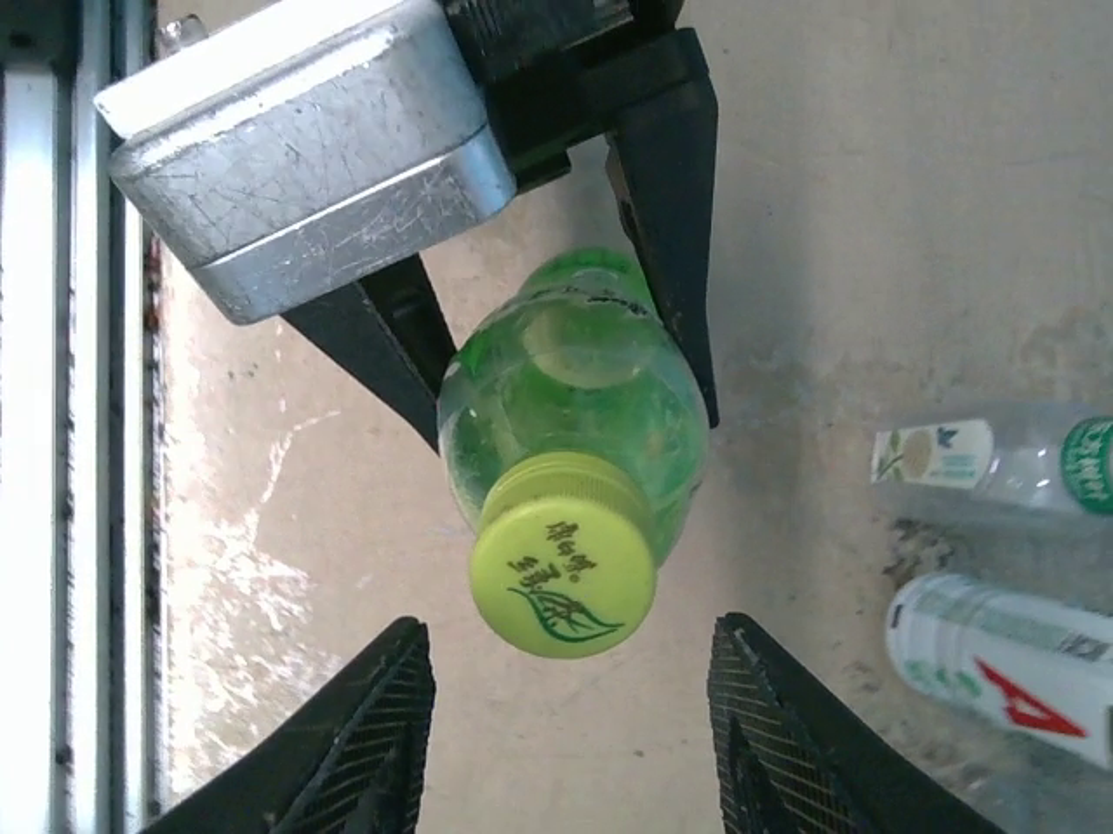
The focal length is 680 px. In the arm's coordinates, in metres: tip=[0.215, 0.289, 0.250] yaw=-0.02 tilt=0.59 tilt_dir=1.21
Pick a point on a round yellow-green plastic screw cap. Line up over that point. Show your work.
Round yellow-green plastic screw cap: pixel (562, 556)
Spot straight below the gripper: (555, 630)
Offset right in the picture ≈ 0.001 m
Offset up in the picture ≈ 0.012 m
Picture right, in the arm's axes = (cos(yaw), sin(yaw)) = (cos(-0.02), sin(-0.02)) = (1.000, -0.020)
Picture up, in the arm's axes = (-sin(yaw), cos(yaw)) = (0.020, 1.000)
Move = offset right × picture right + offset up × picture up = 0.001 × (1.000, -0.020) + 0.012 × (0.020, 1.000) = (0.001, 0.012) m
New position = tip + move = (0.215, 0.289) + (0.001, 0.012) = (0.216, 0.301) m
Length of the move = √(0.001² + 0.012²) = 0.012 m
Already lined up (within 0.02 m)? 0.012 < 0.02, so yes
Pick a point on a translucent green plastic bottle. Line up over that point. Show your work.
Translucent green plastic bottle: pixel (574, 417)
Spot straight below the gripper: (555, 630)
Offset right in the picture ≈ 0.010 m
Offset up in the picture ≈ 0.034 m
Picture right, in the arm's axes = (cos(yaw), sin(yaw)) = (cos(-0.02), sin(-0.02)) = (1.000, -0.020)
Picture up, in the arm's axes = (-sin(yaw), cos(yaw)) = (0.020, 1.000)
Move = offset right × picture right + offset up × picture up = 0.010 × (1.000, -0.020) + 0.034 × (0.020, 1.000) = (0.011, 0.034) m
New position = tip + move = (0.215, 0.289) + (0.011, 0.034) = (0.226, 0.323) m
Length of the move = √(0.011² + 0.034²) = 0.036 m
Already lined up (within 0.02 m)? 0.036 ≥ 0.02, so no
